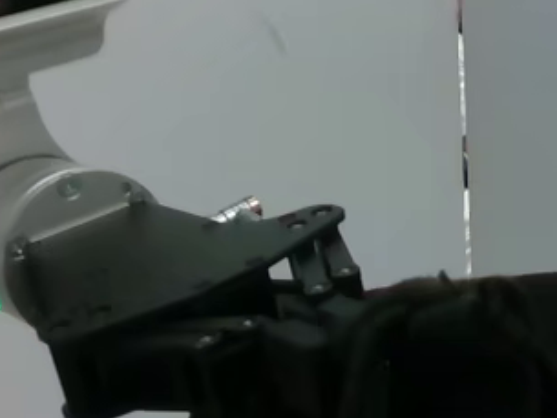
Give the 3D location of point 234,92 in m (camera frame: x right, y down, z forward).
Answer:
(-0.033, -0.089, 0.847)

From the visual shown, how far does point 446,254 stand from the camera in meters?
0.911

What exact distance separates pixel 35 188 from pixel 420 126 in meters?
0.597

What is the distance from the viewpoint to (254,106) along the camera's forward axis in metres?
0.852

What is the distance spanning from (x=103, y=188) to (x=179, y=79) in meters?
0.494

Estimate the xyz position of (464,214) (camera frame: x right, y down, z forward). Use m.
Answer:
(0.155, 0.005, 0.913)

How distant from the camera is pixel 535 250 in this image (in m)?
0.831

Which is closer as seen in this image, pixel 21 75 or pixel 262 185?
pixel 21 75

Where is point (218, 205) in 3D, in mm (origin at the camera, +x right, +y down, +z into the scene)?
(-45, -3, 842)

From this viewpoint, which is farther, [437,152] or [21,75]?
[437,152]

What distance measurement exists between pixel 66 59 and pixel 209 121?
465mm

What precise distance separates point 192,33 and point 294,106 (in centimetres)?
9.6

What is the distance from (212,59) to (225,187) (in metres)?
0.097

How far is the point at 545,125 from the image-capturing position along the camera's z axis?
0.818 metres

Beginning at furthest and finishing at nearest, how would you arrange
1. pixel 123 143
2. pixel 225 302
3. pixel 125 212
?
pixel 123 143, pixel 125 212, pixel 225 302

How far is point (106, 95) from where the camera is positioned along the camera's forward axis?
31.93 inches

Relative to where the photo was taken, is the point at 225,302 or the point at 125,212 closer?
the point at 225,302

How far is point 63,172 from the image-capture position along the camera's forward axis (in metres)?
0.346

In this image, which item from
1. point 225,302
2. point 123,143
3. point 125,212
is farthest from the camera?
point 123,143

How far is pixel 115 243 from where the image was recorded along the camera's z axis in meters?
0.321

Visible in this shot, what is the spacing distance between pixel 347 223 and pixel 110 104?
207mm

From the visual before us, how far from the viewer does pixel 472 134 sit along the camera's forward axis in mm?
905

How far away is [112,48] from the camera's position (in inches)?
32.00
